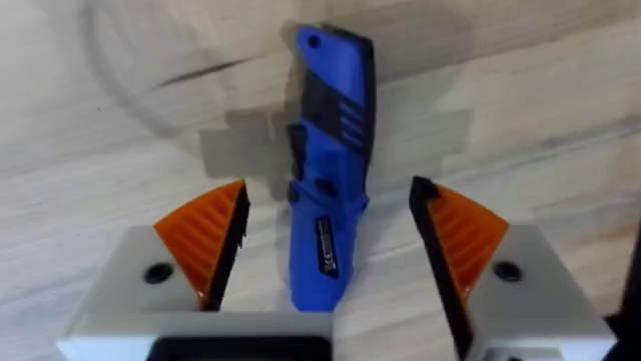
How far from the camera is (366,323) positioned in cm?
34.1

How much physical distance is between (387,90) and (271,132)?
8.2 cm

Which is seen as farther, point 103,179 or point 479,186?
point 479,186

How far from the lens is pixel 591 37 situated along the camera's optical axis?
25.7 cm

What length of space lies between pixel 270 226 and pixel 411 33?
0.17 m

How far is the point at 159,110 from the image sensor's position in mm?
222

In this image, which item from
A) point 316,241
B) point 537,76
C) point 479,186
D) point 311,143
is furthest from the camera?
point 479,186

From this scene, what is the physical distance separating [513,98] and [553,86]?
3.2 centimetres

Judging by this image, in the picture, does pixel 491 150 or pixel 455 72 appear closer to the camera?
pixel 455 72

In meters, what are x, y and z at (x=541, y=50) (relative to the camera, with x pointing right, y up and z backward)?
(0.150, 0.086, -0.254)

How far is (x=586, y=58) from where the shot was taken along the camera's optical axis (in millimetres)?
263

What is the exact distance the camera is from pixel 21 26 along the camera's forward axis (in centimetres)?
19.0

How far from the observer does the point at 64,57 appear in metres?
0.20

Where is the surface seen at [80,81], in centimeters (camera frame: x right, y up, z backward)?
(-13.8, 5.3, -20.7)

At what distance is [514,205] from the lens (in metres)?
0.31

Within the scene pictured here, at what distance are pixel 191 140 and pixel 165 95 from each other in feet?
0.10

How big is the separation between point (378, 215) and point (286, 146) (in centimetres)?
9.3

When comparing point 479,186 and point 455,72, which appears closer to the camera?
point 455,72

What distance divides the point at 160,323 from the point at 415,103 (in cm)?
20.1

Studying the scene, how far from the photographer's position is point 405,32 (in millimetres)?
230

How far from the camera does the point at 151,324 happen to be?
0.13m

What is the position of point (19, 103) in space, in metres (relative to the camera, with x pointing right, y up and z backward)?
(-0.172, 0.040, -0.206)

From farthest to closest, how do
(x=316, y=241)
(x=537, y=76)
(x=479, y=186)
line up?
(x=479, y=186) → (x=537, y=76) → (x=316, y=241)
